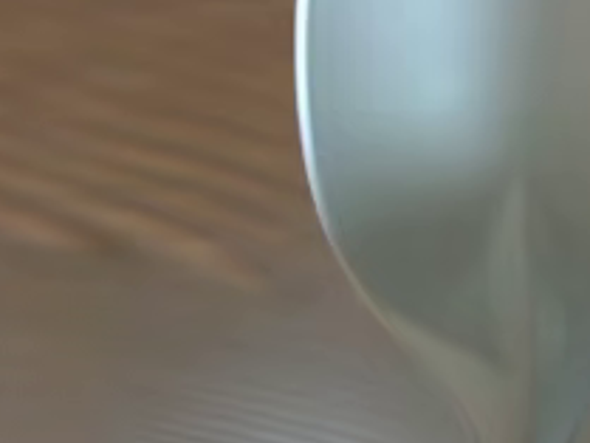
Q1. Check whether the distance from the camera to the spot at pixel 162,300 is below 23 inches.
A1. yes

Q2. I'd like the distance from the camera to the spot at pixel 204,241. Tell me briefly.
A2. In camera coordinates, the spot at pixel 204,241 has a depth of 12.2 inches.

Q3. What's the range from the camera to the spot at pixel 396,441? Tell me briefly.
A3. The range from the camera to the spot at pixel 396,441 is 11.7 inches.

Q4. What's the camera's distance to the spot at pixel 334,413? Tell me briefly.
A4. The distance between the lens and the spot at pixel 334,413 is 11.9 inches.

Q5. Estimate the camera's range to the spot at pixel 88,9. Tell me briefly.
A5. The depth of the spot at pixel 88,9 is 12.5 inches.

